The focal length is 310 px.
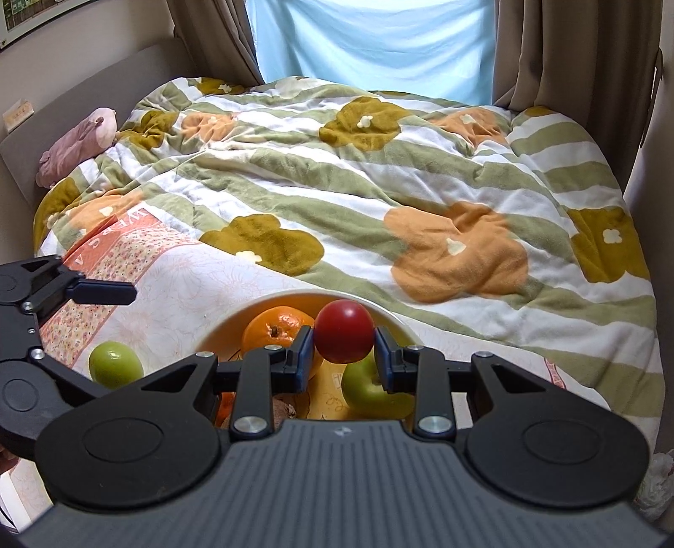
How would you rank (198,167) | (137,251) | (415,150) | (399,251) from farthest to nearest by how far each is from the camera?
(198,167) > (415,150) > (399,251) > (137,251)

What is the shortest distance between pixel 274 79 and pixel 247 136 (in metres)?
0.784

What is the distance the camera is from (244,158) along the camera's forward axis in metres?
0.799

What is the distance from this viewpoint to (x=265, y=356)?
0.092m

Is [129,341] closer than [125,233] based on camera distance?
Yes

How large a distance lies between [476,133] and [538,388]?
2.958 ft

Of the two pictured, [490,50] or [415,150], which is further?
[490,50]

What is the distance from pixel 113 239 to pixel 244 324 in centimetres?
31.2

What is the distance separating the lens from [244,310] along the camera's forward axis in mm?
246

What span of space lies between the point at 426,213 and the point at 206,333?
0.485 metres

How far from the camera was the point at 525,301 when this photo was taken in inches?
17.95

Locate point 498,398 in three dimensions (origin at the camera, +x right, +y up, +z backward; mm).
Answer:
(38, -33, -64)

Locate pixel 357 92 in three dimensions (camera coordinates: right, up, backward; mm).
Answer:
(54, 543, -914)

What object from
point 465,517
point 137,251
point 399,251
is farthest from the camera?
point 399,251

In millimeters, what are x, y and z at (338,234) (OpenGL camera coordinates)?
(-5, 49, -586)

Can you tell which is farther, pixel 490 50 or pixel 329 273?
pixel 490 50

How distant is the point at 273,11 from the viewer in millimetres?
1139

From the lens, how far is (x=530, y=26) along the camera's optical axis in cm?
58.8

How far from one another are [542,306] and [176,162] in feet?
3.526

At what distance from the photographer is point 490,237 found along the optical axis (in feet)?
1.735

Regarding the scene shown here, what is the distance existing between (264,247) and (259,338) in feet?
1.371

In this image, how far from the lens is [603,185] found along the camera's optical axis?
1.829ft

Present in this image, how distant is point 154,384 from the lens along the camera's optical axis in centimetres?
7.1
